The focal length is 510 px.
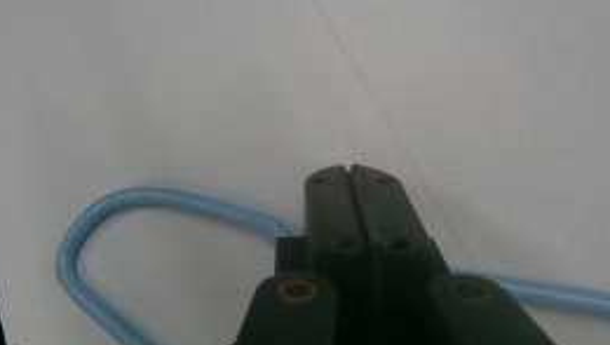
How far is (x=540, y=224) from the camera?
0.105m

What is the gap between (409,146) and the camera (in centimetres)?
11.6

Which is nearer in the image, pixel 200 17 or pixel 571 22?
pixel 571 22

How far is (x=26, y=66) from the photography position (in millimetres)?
150

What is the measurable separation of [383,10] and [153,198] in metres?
0.073

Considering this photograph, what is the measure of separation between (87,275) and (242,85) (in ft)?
0.202

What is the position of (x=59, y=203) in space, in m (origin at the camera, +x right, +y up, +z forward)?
(-0.065, -0.008, 0.135)

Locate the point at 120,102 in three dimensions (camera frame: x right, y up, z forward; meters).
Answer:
(-0.050, 0.019, 0.138)

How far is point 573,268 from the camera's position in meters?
0.101

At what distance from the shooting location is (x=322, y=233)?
7.9 cm

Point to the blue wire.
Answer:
[132,195]

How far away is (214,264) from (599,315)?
0.082 metres

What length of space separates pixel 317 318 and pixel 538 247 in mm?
62

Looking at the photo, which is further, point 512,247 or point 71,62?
point 71,62

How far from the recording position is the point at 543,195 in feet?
0.349

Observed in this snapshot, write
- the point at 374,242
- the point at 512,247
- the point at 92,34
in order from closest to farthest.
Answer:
the point at 374,242 < the point at 512,247 < the point at 92,34

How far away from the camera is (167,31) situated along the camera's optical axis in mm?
141

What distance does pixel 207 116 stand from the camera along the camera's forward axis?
0.131m
